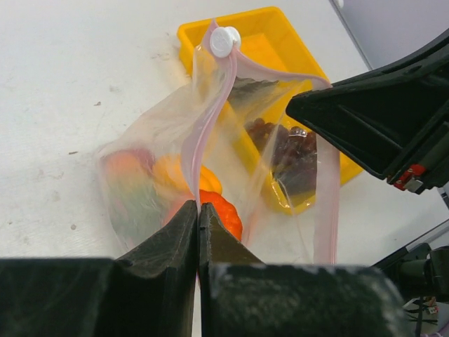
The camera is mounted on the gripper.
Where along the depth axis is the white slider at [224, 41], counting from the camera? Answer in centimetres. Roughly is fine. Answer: 16 cm
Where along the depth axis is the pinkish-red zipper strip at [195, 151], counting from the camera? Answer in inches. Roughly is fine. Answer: 6 in
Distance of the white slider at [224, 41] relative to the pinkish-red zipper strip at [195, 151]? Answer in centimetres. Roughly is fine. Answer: 6 cm
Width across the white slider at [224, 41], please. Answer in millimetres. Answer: 16 mm
